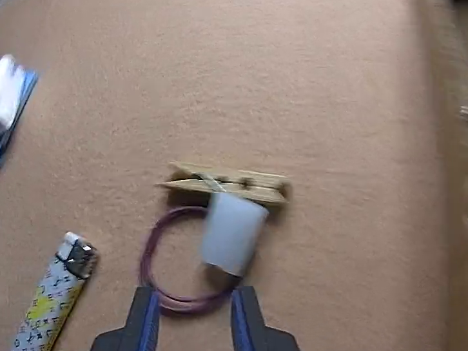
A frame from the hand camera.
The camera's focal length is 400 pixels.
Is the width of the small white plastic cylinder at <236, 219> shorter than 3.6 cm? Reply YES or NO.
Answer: YES
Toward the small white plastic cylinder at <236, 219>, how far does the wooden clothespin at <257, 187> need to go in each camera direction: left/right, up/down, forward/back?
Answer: left: 1.2 cm, down: 1.2 cm, back: 2.2 cm
